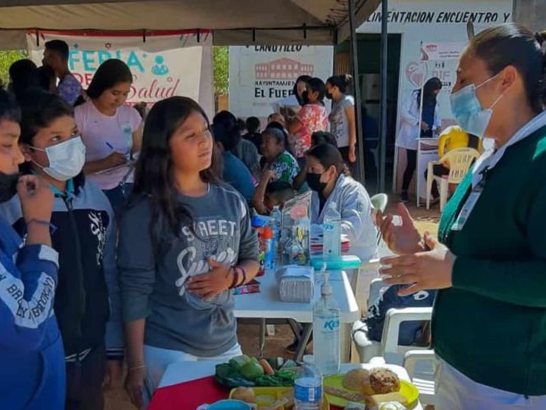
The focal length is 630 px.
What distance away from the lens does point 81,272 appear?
79.0 inches

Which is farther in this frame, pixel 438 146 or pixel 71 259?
pixel 438 146

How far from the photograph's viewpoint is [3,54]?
22.2 metres

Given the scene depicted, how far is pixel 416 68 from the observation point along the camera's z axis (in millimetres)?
11257

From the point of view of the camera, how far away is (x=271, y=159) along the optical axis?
625 cm

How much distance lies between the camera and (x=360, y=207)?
158 inches

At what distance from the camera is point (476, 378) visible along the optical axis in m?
1.70

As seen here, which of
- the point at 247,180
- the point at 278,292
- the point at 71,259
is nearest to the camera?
the point at 71,259

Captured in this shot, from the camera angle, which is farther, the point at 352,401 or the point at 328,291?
the point at 328,291

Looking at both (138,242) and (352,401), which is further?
(138,242)

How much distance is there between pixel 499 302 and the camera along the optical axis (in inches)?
64.9

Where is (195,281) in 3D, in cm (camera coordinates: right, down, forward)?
(-27, 27, 219)

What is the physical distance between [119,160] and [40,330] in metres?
2.71

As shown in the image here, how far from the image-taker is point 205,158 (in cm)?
225

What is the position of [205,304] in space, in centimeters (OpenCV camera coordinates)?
(-24, 35, 222)

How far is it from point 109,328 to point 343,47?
38.1 feet

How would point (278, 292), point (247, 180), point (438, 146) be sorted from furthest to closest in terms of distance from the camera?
1. point (438, 146)
2. point (247, 180)
3. point (278, 292)

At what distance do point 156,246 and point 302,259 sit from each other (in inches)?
59.5

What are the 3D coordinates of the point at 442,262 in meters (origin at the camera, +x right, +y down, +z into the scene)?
(0.43, 0.14, 1.61)

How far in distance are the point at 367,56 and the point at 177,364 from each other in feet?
39.6

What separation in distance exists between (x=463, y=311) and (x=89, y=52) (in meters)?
7.04

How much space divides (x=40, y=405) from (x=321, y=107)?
6.25 m

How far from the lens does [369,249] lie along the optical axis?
3965 mm
